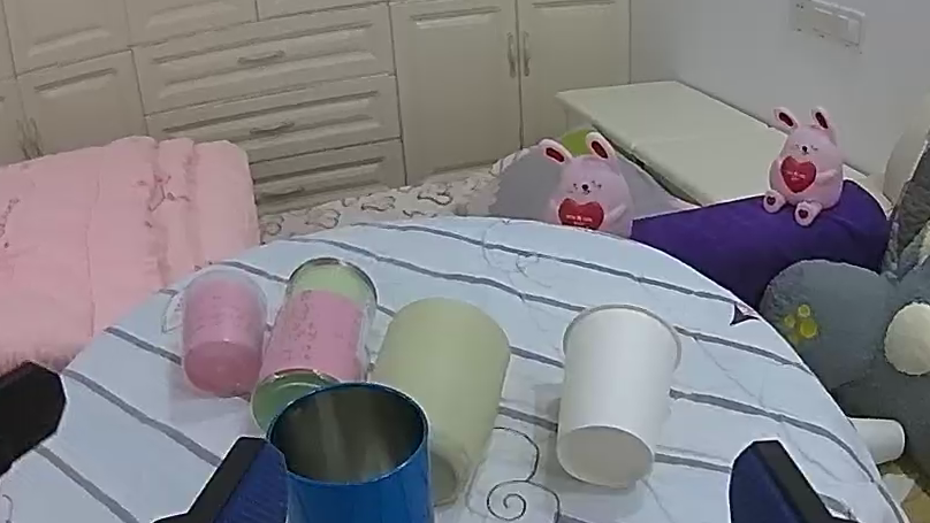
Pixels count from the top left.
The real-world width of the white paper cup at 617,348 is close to 58 millimeters.
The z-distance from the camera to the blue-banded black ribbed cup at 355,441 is 304 millimeters.
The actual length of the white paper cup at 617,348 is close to 103 millimeters.
